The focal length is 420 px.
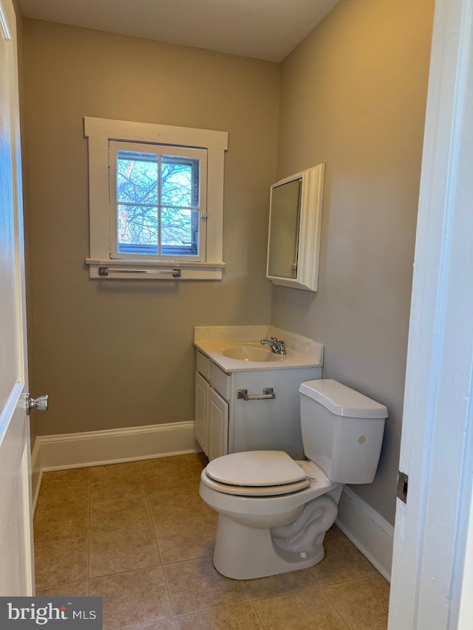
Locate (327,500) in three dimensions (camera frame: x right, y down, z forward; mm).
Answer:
(406, 825, 1861)

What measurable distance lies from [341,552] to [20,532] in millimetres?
1465

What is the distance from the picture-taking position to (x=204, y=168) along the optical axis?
8.72 feet

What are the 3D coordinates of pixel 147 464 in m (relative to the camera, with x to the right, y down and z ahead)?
(-0.57, 0.97, 2.70)

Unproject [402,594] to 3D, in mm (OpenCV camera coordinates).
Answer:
(279, 472, 705)

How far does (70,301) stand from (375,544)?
2.06 m

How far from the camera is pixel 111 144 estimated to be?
2471mm

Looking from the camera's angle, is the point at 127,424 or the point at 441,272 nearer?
the point at 441,272

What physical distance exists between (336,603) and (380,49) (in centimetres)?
228

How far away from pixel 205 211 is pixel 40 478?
1.89 meters

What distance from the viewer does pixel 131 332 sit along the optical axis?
2.65m

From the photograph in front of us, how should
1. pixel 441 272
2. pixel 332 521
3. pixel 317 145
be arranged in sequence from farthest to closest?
pixel 317 145, pixel 332 521, pixel 441 272

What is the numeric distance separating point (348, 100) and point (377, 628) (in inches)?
87.5

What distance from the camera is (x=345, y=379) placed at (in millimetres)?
2064

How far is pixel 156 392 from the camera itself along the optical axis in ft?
9.06

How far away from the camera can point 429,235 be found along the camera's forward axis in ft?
2.15

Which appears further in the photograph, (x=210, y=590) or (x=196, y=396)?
(x=196, y=396)

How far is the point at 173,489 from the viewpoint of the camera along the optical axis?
2418 millimetres

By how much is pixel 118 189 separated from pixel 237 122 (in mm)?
886

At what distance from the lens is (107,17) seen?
225 cm

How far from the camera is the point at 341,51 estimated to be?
6.73 feet

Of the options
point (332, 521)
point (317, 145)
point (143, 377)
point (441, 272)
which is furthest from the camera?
point (143, 377)

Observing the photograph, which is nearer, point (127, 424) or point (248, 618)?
point (248, 618)
